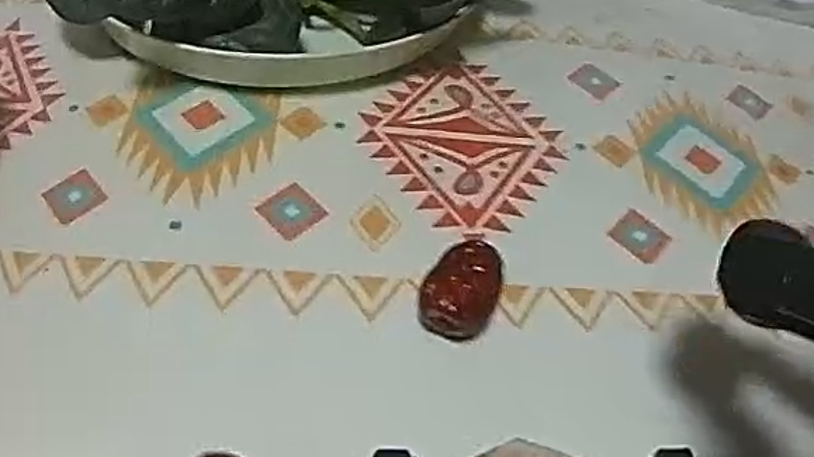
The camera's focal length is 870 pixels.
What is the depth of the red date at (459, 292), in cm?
24.7
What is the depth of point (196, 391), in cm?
20.9
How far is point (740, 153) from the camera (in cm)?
33.6
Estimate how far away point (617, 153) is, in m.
0.318
